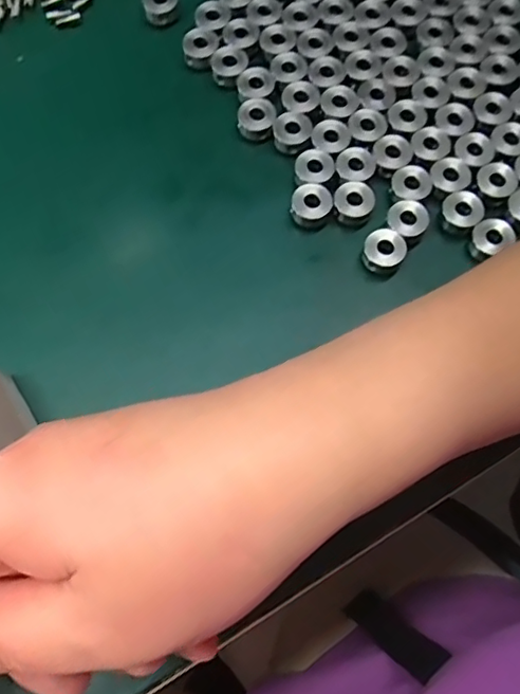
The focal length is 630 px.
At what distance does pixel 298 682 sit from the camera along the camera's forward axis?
40.7 centimetres

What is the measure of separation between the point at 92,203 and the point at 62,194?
0.016 metres

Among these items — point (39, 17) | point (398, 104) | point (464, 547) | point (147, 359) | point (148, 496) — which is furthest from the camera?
point (464, 547)

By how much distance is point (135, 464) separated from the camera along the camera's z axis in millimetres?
139

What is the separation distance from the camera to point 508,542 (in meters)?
0.566

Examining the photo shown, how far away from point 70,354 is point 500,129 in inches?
9.45

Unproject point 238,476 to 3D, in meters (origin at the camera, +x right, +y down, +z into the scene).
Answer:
(-0.005, 0.029, 0.137)

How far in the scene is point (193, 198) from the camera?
0.320 meters

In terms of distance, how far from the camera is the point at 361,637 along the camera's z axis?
1.322 feet

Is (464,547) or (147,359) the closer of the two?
(147,359)

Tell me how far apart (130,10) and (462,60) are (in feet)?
0.614

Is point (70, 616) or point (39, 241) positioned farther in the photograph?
point (39, 241)

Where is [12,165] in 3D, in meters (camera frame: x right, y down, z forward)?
(-0.127, -0.093, 0.322)

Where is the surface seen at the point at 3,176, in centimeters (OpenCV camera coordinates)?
(-13.1, -8.7, 32.0)

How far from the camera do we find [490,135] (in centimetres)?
32.3

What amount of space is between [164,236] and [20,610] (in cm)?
20.5

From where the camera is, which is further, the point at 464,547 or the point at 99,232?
the point at 464,547

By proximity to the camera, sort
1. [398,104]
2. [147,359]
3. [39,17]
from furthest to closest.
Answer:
[39,17] → [398,104] → [147,359]

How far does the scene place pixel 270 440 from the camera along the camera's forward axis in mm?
145

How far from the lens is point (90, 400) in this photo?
0.282m

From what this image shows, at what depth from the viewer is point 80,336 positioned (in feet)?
0.961

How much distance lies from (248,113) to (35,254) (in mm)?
129

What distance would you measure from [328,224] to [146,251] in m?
0.092
